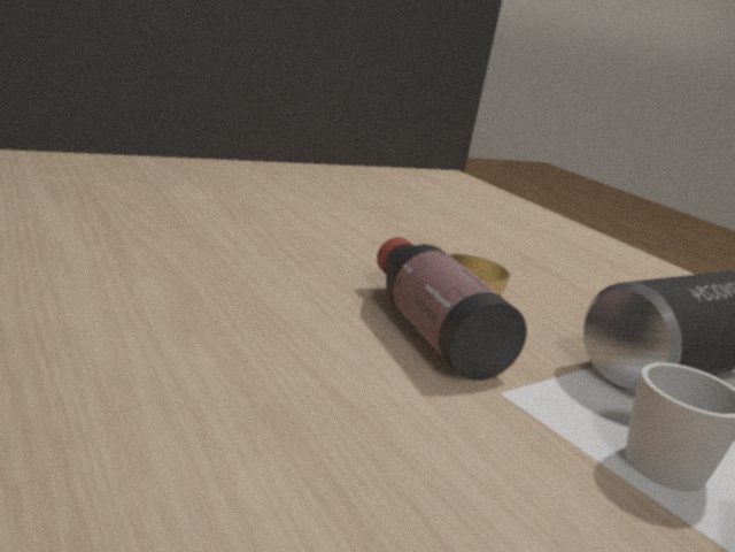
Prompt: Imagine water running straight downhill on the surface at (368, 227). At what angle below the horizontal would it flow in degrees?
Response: 0 degrees.

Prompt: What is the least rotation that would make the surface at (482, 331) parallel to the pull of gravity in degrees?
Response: 0 degrees.

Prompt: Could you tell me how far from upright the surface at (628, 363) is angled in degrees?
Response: 0 degrees.

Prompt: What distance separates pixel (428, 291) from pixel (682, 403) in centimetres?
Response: 15.2 cm.

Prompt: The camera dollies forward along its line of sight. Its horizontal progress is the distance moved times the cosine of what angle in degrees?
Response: 20 degrees.

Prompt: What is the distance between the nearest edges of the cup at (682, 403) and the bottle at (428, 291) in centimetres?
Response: 7.0 cm.

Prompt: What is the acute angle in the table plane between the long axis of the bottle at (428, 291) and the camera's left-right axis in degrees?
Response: 69 degrees.

